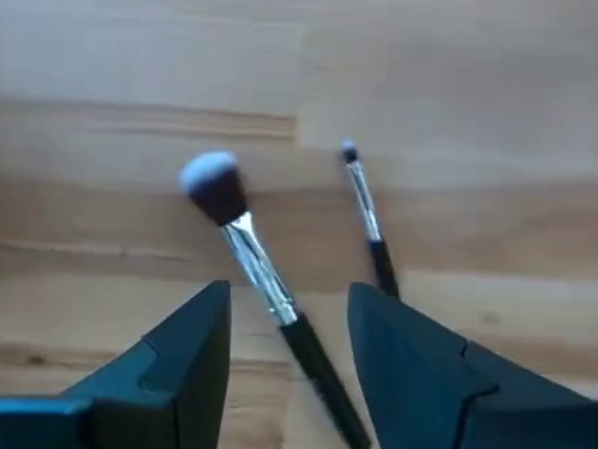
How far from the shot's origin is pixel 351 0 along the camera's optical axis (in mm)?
160

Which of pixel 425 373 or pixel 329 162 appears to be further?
pixel 329 162

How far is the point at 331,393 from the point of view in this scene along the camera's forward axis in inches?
7.38

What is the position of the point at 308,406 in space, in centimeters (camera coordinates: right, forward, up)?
(0.4, 19.5, -7.8)

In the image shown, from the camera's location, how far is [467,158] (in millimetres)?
177

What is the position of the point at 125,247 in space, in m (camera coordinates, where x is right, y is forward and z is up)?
(-0.068, 0.172, -0.009)

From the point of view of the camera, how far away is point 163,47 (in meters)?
0.16

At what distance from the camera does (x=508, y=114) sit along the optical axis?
17.5 centimetres

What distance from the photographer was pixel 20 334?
17.5cm

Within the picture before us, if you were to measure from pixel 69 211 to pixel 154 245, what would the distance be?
0.113ft

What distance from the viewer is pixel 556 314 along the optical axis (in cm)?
19.6

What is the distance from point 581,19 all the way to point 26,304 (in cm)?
23.3

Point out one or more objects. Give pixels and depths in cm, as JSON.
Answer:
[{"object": "fluffy-tipped brush", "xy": [252, 266], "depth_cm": 17.7}, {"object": "thinner brush", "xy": [373, 232], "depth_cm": 17.9}]

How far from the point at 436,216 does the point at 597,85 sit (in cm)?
7.3

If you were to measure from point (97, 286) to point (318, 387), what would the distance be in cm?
9.8

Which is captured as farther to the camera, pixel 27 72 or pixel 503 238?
pixel 503 238

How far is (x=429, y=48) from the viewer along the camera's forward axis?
0.17 m
